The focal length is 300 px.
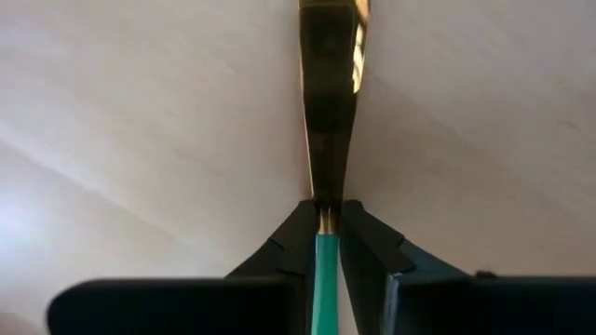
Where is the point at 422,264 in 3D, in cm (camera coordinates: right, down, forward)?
(2.6, 2.0, 6.2)

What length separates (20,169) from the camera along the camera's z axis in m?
0.118

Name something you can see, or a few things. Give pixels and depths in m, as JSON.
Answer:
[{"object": "gold-bladed knife", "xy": [328, 102], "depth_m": 0.093}]

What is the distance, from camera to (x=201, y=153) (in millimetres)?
107

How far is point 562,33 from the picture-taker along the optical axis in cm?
8.2

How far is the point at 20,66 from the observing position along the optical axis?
4.05 inches

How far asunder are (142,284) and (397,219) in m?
0.090

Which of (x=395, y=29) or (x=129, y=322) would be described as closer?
(x=129, y=322)

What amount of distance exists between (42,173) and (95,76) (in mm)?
48

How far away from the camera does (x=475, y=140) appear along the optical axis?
95 millimetres

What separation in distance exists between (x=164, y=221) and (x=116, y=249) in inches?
1.10

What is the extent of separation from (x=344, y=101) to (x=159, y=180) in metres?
0.073

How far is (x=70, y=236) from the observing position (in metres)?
0.127

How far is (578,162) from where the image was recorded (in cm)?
9.3

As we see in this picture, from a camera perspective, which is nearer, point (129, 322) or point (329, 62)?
point (129, 322)

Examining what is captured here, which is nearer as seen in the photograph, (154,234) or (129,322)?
(129,322)

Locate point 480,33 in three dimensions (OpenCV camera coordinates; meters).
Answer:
(0.051, -0.038, 0.084)

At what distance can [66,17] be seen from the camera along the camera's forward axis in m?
0.095
